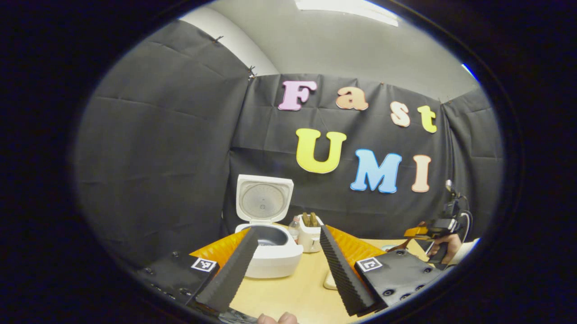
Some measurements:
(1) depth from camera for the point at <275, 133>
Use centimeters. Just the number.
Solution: 108.2
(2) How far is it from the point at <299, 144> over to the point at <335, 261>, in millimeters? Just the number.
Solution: 970
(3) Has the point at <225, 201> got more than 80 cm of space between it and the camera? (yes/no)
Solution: yes
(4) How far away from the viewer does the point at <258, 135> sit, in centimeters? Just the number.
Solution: 110.8
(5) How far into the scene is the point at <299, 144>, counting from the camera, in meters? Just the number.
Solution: 1.017
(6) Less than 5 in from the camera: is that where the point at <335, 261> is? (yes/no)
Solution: yes
